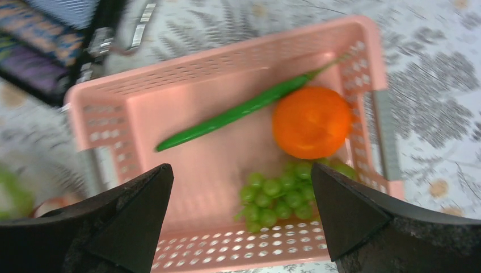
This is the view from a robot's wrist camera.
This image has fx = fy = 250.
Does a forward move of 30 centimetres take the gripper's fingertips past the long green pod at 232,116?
yes
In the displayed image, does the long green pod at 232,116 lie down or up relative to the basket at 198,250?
up
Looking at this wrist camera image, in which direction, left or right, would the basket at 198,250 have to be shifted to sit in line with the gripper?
right
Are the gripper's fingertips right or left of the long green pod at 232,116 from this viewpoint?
right
